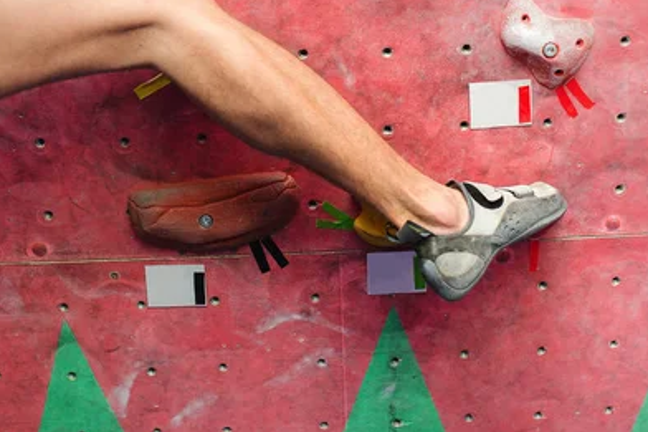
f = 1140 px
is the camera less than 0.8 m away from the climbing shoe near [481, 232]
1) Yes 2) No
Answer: 2
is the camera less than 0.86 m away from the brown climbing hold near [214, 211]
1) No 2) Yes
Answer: 1
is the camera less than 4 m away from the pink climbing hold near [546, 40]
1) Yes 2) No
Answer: 1
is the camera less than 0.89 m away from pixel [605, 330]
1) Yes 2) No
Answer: 2
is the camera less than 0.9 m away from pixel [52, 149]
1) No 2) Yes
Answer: 1
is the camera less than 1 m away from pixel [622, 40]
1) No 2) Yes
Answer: 1
